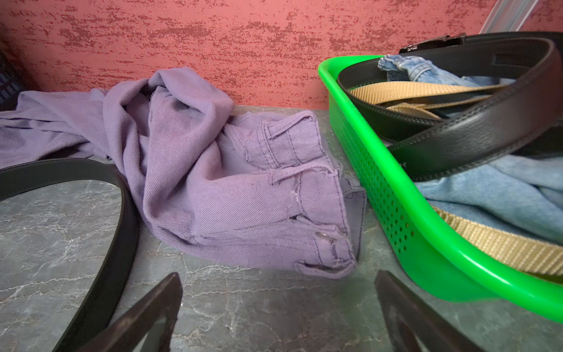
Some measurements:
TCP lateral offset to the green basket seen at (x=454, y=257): 9.5 centimeters to the right
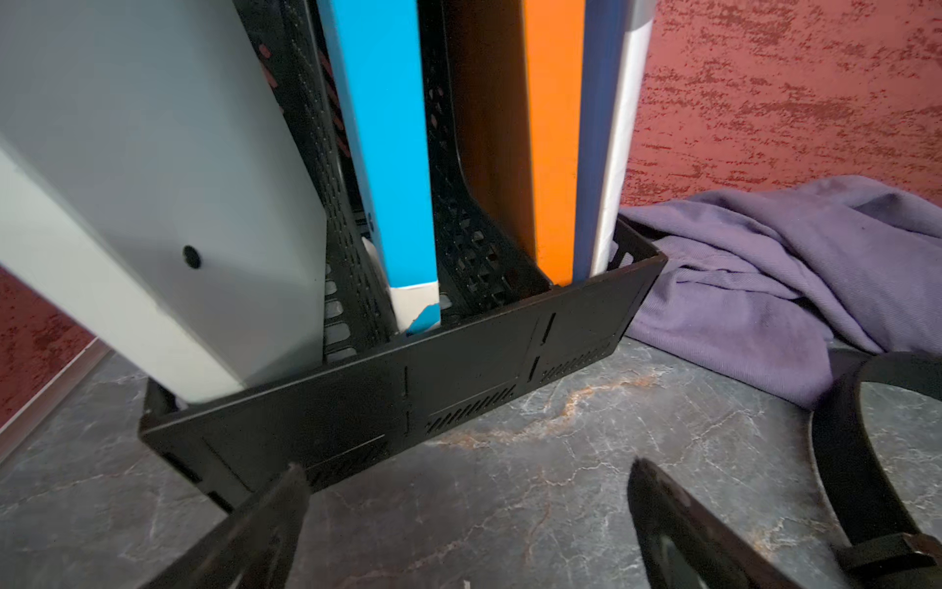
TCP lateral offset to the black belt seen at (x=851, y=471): 22.0 centimeters to the right
